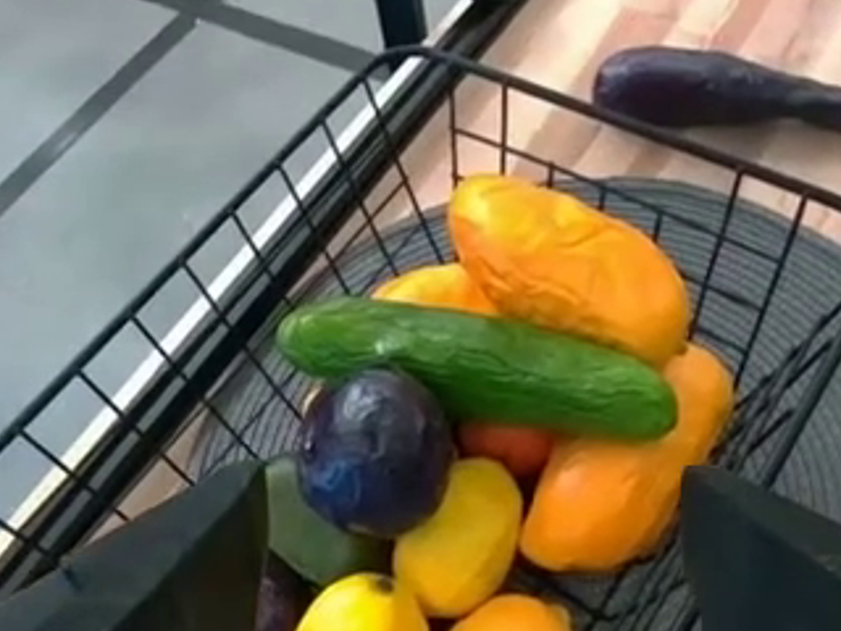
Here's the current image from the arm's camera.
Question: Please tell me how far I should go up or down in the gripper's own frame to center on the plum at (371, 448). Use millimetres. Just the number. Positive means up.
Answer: -79

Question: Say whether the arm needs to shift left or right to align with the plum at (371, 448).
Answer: left

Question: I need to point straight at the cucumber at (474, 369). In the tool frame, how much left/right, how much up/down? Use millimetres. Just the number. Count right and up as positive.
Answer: 13, -62

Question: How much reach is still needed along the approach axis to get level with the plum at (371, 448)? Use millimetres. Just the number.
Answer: 178

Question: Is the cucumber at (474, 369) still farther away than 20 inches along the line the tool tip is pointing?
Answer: No.

